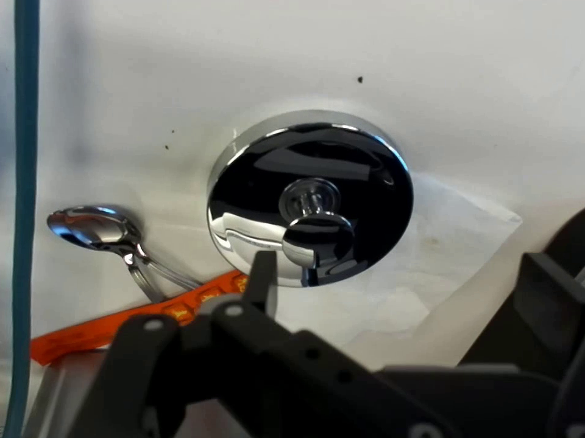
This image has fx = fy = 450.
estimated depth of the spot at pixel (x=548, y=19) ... 231 millimeters
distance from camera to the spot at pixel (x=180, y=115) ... 244 millimeters
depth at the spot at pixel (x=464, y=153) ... 279 millimeters
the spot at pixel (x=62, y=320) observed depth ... 329 millimeters
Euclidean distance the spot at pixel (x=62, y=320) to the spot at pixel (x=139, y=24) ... 221 millimeters
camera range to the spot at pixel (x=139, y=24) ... 215 millimeters
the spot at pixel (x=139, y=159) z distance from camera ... 257 millimeters
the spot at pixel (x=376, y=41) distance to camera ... 231 millimeters
